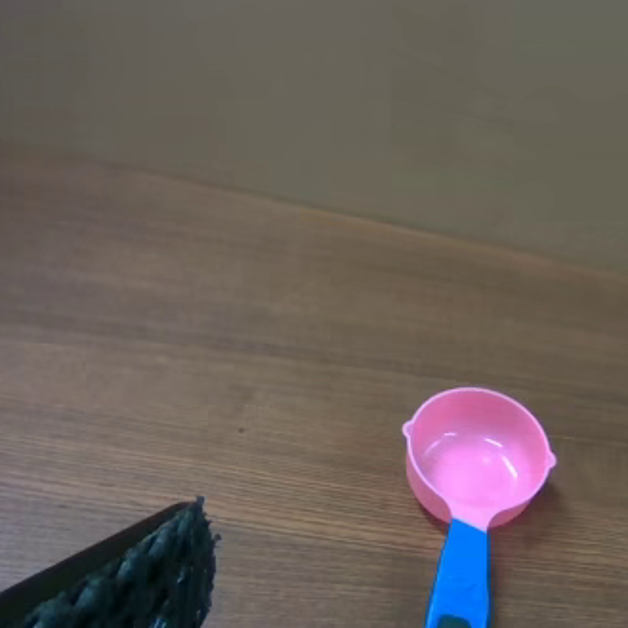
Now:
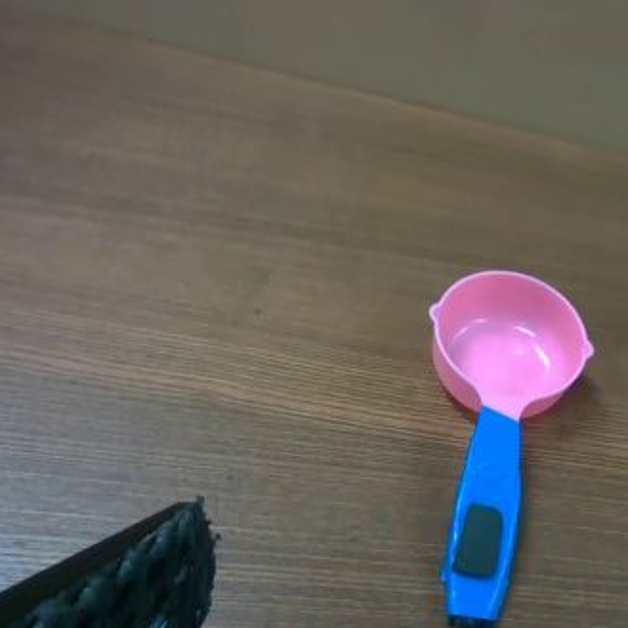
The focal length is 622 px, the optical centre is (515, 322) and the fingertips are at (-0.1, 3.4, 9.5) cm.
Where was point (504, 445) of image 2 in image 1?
[473, 556]
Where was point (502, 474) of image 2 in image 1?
[472, 584]
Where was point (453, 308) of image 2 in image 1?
[425, 423]
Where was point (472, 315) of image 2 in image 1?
[443, 430]
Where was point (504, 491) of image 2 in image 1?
[474, 601]
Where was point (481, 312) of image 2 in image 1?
[452, 426]
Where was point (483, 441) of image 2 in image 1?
[453, 553]
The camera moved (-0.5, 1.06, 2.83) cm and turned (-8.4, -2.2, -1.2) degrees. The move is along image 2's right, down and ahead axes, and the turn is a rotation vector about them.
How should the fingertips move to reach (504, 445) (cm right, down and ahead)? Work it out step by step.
Match in image 1: (473, 556)
Lens distortion: small
With the camera's turn undone = (473, 556) rotated by (8.4, 2.2, 1.2) degrees = (495, 456)
Shift in y = 456 - 445 = 11 px
Pixels from centre = 456 - 322 = 134 px
Depth = (focal length * move down - pixels from centre * move ahead) / shift = (622 * 1.06 - 134 * 2.83) / 11 = (659.32 - 379.22) / 11 = 280.1 / 11 = 25.5 cm
Right of the camera = (x - centre x) * depth / focal length = (504 - 515) * 25.5 / 622 = -0.5 cm
Down from the camera = (y - centre y) * depth / focal length = (445 - 322) * 25.5 / 622 = 5.0 cm
Offset = (right, down, depth) - fingertips = (-0.5, 5.0, 25.5) - (-0.1, 3.4, 9.5) = (-0.4, 1.6, 16.0) cm
Between the fingers? no
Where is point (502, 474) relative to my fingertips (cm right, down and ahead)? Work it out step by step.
Match in image 1: (472, 584)
Lens distortion: small
With the camera's turn undone = (472, 584) rotated by (8.4, 2.2, 1.2) degrees = (493, 481)
Shift in x = 493 - 502 = -9 px, too small to triangulate
Depth ≈ 24.3 cm
Right of the camera = (x - centre x) * depth / focal length = (502 - 515) * 24.3 / 622 = -0.5 cm
Down from the camera = (y - centre y) * depth / focal length = (474 - 322) * 24.3 / 622 = 5.9 cm
Offset = (right, down, depth) - fingertips = (-0.5, 5.9, 24.3) - (-0.1, 3.4, 9.5) = (-0.4, 2.5, 14.8) cm
Between the fingers? no
